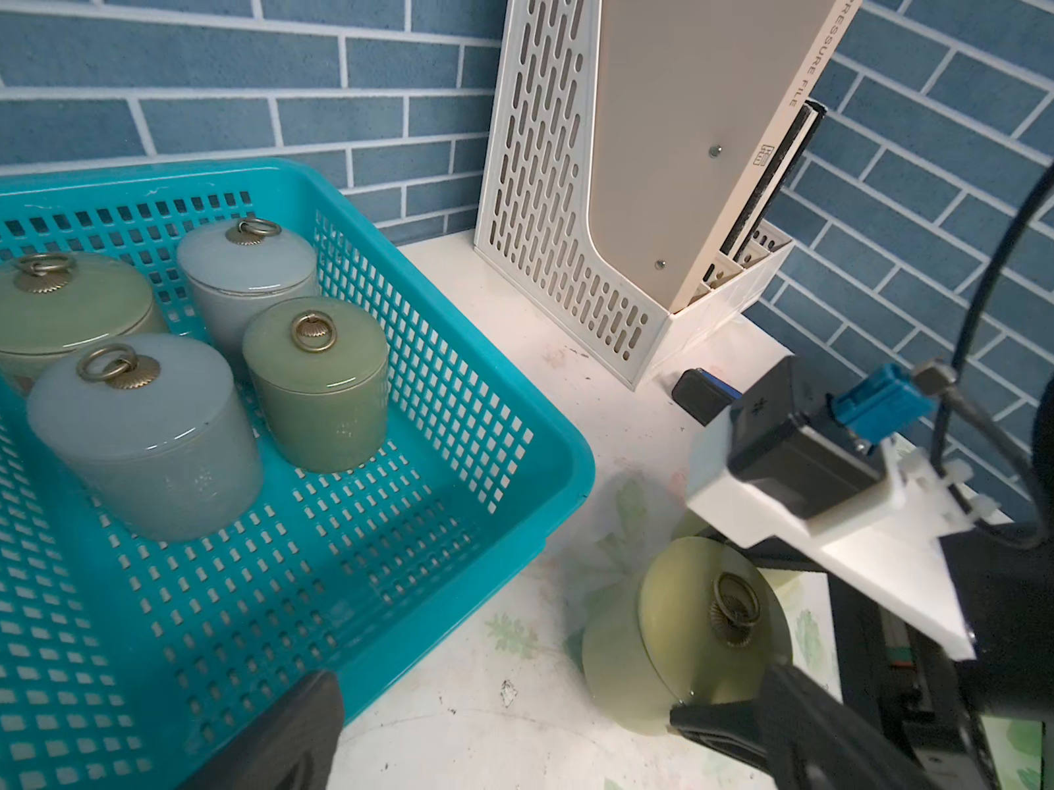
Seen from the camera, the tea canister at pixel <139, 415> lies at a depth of 21.0 cm.
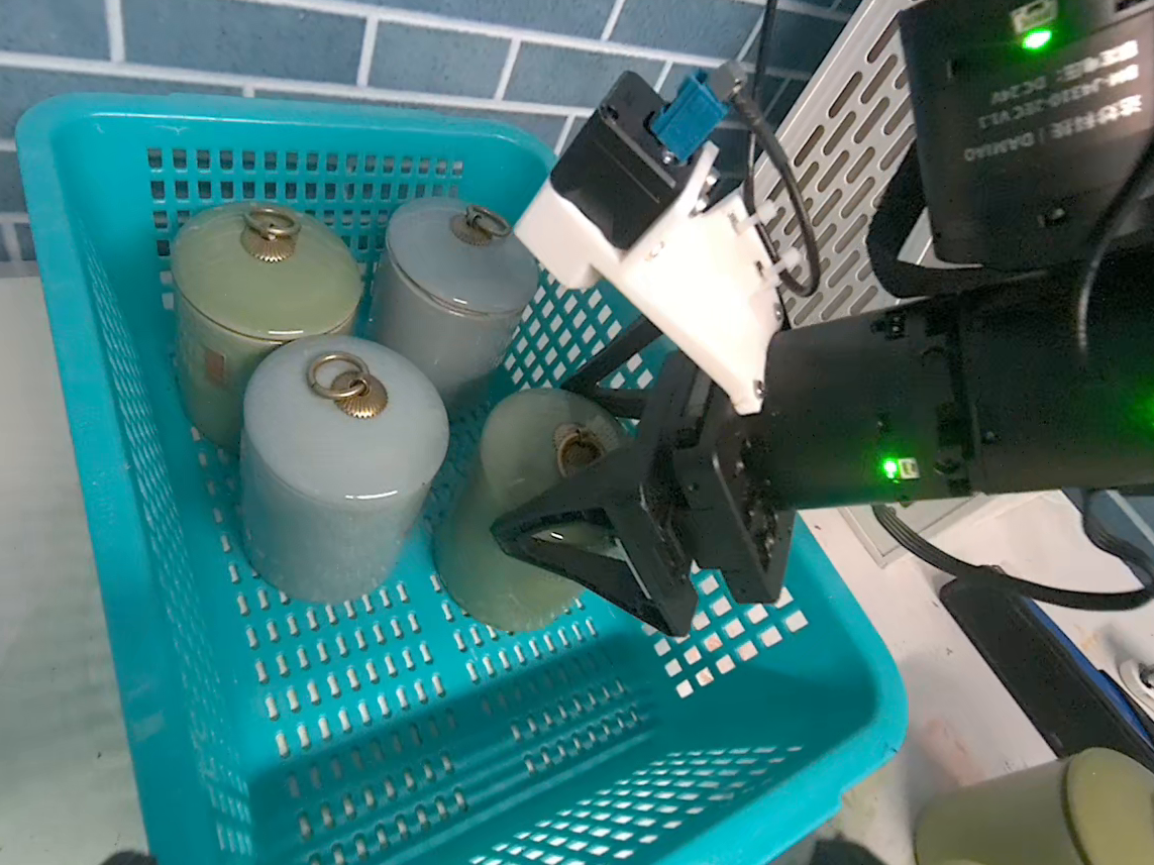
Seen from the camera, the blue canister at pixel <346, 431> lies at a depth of 25.7 cm.
